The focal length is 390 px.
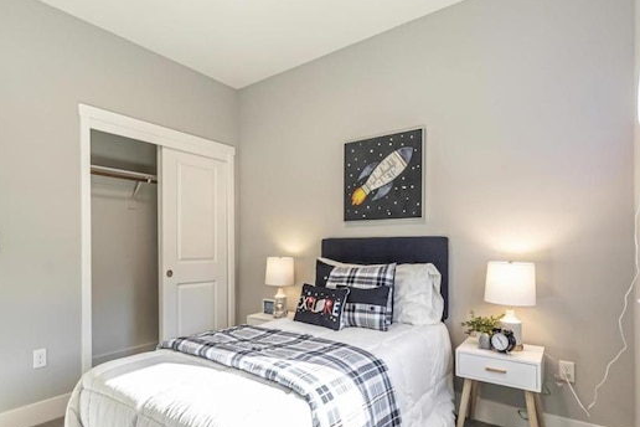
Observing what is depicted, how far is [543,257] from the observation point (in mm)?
2442

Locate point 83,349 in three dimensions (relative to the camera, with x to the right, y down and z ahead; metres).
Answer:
(-1.73, 1.00, 2.68)

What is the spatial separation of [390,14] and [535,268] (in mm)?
2008

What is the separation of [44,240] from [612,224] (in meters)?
3.51

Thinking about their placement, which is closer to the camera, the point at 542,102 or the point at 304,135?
the point at 542,102

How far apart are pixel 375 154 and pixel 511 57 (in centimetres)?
107

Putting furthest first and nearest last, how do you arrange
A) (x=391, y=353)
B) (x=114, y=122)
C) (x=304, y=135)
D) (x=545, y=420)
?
(x=304, y=135) → (x=114, y=122) → (x=545, y=420) → (x=391, y=353)

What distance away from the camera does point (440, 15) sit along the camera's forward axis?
291cm

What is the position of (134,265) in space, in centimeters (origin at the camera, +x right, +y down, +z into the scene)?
(-190, 53, 382)

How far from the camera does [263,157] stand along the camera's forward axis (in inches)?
153

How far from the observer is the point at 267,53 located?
11.3 feet

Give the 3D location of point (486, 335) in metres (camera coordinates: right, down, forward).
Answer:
(0.93, 0.69, 2.23)

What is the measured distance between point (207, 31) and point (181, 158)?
1094 mm

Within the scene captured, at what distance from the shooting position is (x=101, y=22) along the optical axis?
2.87 metres

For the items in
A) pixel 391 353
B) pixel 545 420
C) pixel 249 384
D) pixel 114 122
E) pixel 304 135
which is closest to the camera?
pixel 249 384

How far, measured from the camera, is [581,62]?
2407 millimetres

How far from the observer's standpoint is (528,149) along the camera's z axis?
253cm

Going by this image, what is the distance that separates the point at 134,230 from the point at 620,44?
13.2 ft

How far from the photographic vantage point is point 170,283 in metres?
3.32

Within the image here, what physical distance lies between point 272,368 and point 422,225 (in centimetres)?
175

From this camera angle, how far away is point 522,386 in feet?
6.75

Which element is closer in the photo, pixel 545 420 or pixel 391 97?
pixel 545 420

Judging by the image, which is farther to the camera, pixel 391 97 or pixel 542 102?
pixel 391 97
